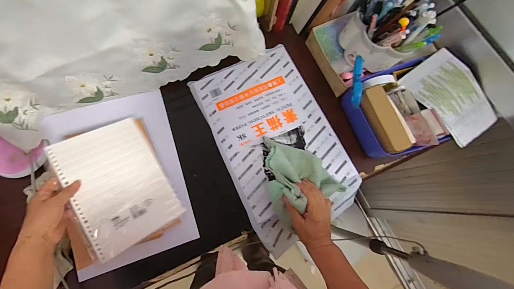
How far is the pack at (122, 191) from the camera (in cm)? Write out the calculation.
Opposite edges: (92, 130), (142, 242)
Actual span ~ 25.9 cm
Apparent span = sqrt((142 - 92)**2 + (242 - 130)**2) = 123 px
Focal length ~ 250 px
Depth = focal length * actual span / apparent span = 250 * 25.9 / 123 = 52.6 cm
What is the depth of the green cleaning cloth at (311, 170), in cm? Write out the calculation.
Opposite edges: (263, 142), (307, 208)
Actual span ~ 17.3 cm
Apparent span = sqrt((307 - 263)**2 + (208 - 142)**2) = 79 px
Depth = focal length * actual span / apparent span = 250 * 17.3 / 79 = 54.7 cm
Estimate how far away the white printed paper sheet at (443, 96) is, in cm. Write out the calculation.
Opposite edges: (421, 62), (486, 130)
Actual span ~ 20.7 cm
Apparent span = sqrt((486 - 421)**2 + (130 - 62)**2) = 94 px
Depth = focal length * actual span / apparent span = 250 * 20.7 / 94 = 55.1 cm
